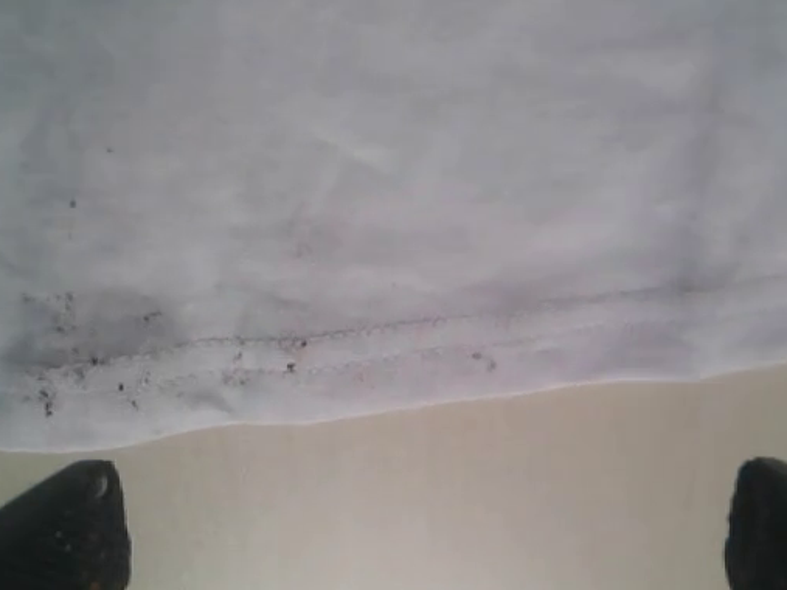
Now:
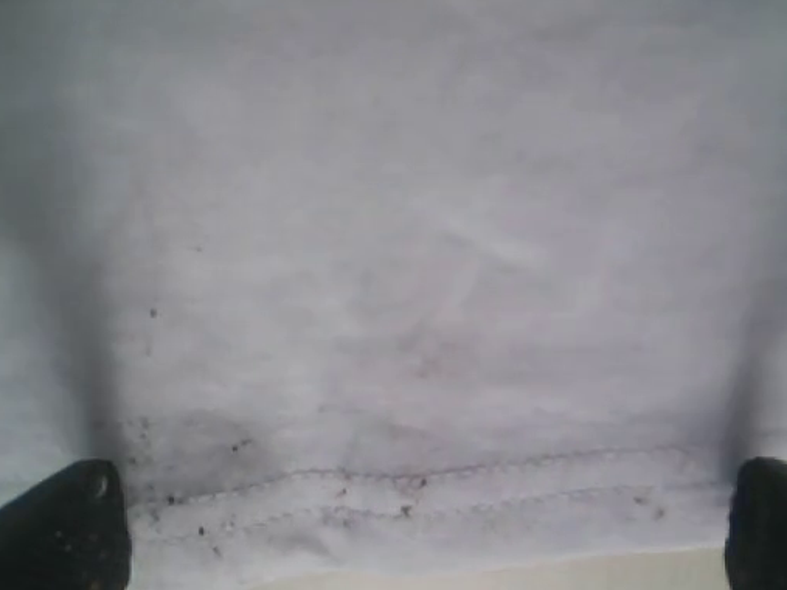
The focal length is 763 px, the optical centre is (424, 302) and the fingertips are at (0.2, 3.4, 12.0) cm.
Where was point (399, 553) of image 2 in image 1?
[287, 403]
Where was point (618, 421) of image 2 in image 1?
[457, 292]
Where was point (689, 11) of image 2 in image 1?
out of view
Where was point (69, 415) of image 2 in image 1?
[4, 292]
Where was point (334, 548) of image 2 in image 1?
[234, 404]
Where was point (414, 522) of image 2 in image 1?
[298, 376]
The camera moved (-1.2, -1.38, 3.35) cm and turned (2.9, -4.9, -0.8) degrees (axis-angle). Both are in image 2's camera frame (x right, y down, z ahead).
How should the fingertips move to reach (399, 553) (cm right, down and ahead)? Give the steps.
Same point in image 1: (287, 403)
Lens distortion: small
Without the rotation = (287, 403) rotated by (-2.9, 4.9, 0.8) degrees = (351, 440)
Shift in y = 440 − 553 = -113 px
Pixels from centre = 440 − 302 = 138 px
Depth = (focal length × move down − pixels from centre × move ahead) / shift = (763 × (-1.38) − 138 × 3.35) / (-113) = (-1052.94 − 462.3) / (-113) = -1515.24 / (-113) = 13.4 cm
Right of the camera = (x − centre x) × depth / focal length = (399 − 424) × 13.4 / 763 = -0.4 cm
Down from the camera = (y − centre y) × depth / focal length = (553 − 302) × 13.4 / 763 = 4.4 cm
From the fingertips = (right, down, depth) − fingertips = (-0.4, 4.4, 13.4) − (0.2, 3.4, 12.0) = (-0.6, 1.0, 1.4) cm
Would closing now pinch that exact spot? maybe
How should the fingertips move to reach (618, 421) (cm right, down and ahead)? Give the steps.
Same point in image 1: (457, 292)
Lens distortion: small
Without the rotation = (457, 292) rotated by (-2.9, 4.9, 0.8) degrees = (523, 332)
Shift in x = 523 − 618 = -95 px
Pixels from centre = 523 − 424 = 99 px
Depth = (focal length × move right − pixels from centre × move ahead) / shift = (763 × (-1.2) − 99 × 3.35) / (-95) = (-915.6 − 331.65) / (-95) = -1247.25 / (-95) = 13.1 cm
Right of the camera = (x − centre x) × depth / focal length = (618 − 424) × 13.1 / 763 = 3.3 cm
Down from the camera = (y − centre y) × depth / focal length = (421 − 302) × 13.1 / 763 = 2.0 cm
From the fingertips = (right, down, depth) − fingertips = (3.3, 2.0, 13.1) − (0.2, 3.4, 12.0) = (3.1, -1.4, 1.1) cm
Would closing now pinch that exact spot? no
